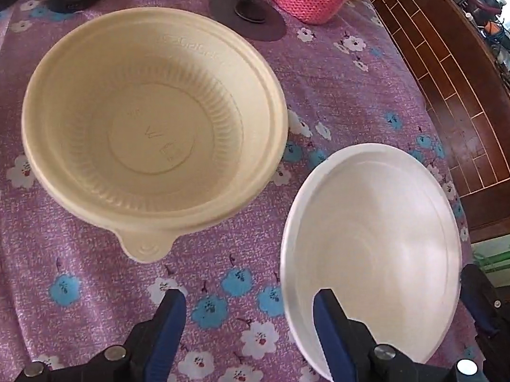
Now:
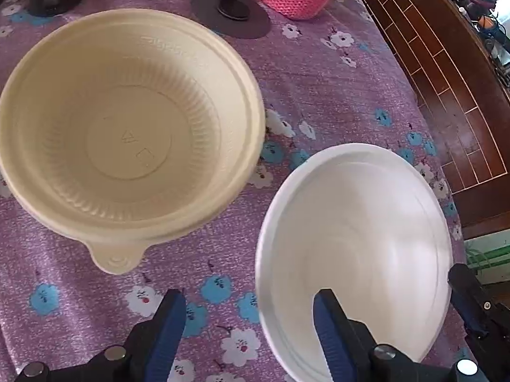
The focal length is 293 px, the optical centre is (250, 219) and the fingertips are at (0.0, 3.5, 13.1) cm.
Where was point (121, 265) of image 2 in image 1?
[150, 253]
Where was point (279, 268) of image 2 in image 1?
[300, 262]
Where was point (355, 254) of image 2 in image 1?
[370, 252]
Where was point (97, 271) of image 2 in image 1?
[121, 262]
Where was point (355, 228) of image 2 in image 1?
[370, 226]
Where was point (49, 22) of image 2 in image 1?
[70, 18]
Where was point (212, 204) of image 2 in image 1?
[236, 199]
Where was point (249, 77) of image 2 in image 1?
[271, 77]
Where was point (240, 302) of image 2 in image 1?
[260, 295]
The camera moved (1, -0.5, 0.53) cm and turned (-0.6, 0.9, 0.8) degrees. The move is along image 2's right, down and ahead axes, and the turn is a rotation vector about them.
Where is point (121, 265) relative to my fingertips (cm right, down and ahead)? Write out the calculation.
Same point in image 1: (150, 253)
Lens distortion: too large to triangulate
Depth ≈ 11.2 cm
Right of the camera ≈ -5.4 cm
Down from the camera ≈ 1.9 cm
Offset = (right, down, depth) - fingertips = (-5.4, 1.9, 11.2) - (0.0, 3.5, 13.1) = (-5.4, -1.6, -1.9) cm
Between the fingers? no
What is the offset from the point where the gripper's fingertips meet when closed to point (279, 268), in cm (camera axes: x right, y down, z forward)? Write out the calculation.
Same point in image 1: (300, 262)
Lens distortion: small
Corrected for the turn = (300, 262) rotated by (0.6, -0.9, -0.8) degrees = (296, 258)
Shift in x = 296 - 279 = 17 px
Pixels from centre = 296 - 250 = 46 px
Depth = (focal length · move right - pixels from centre · move ahead) / shift = (293 · 1 - 46 · 0.53) / 17 = (293 - 24.38) / 17 = 268.62 / 17 = 15.8 cm
Right of the camera = (x - centre x) · depth / focal length = (279 - 250) · 15.8 / 293 = 1.6 cm
Down from the camera = (y - centre y) · depth / focal length = (268 - 219) · 15.8 / 293 = 2.6 cm
Offset = (right, down, depth) - fingertips = (1.6, 2.6, 15.8) - (0.0, 3.5, 13.1) = (1.6, -0.9, 2.7) cm
Between the fingers? no
